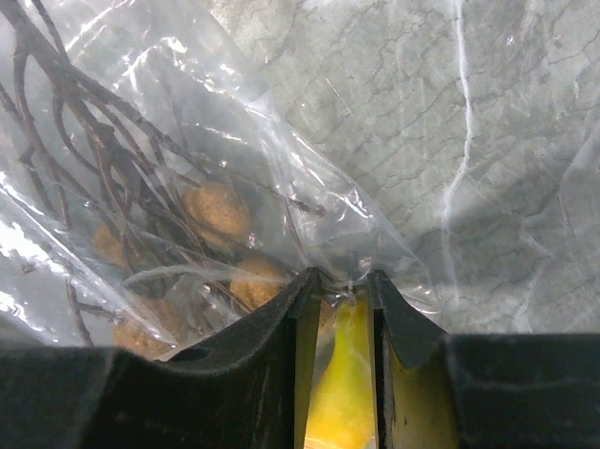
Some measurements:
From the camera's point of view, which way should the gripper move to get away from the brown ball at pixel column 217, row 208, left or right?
right
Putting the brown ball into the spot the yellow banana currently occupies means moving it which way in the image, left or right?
right
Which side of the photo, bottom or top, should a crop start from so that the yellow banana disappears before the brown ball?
bottom
